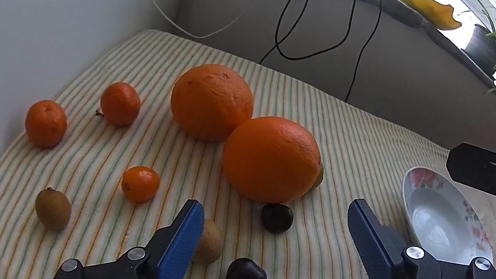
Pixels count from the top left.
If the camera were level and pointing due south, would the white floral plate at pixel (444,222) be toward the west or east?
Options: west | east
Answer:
west
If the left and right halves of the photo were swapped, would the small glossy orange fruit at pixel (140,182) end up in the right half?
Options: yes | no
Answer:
yes
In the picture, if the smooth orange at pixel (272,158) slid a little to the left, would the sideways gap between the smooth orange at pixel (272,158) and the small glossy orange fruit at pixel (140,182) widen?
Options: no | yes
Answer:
no
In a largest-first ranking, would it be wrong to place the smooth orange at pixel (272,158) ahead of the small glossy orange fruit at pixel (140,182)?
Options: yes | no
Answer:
no
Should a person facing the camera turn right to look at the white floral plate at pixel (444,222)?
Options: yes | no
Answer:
no
